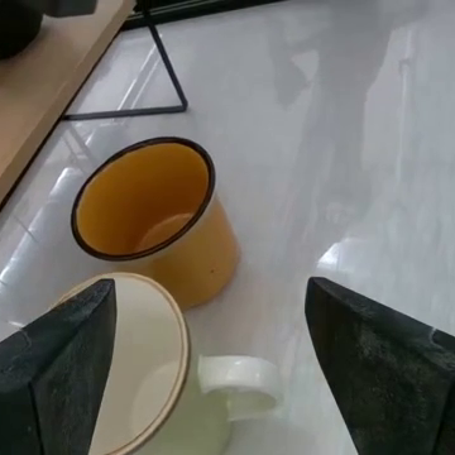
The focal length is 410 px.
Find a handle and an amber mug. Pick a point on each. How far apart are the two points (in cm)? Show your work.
Handle: at (242, 377), depth ≈ 18.9 cm
Amber mug: at (152, 226), depth ≈ 37.7 cm
Difference in the image plane ≈ 8.9 cm
Depth difference = 37.7 - 18.9 = 18.8 cm
Total distance = √(difference in the image plane² + depth difference²) = √(8.9² + 18.8²) = 20.8 cm
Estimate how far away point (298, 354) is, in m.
0.286
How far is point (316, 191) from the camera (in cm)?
36.3
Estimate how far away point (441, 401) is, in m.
0.060
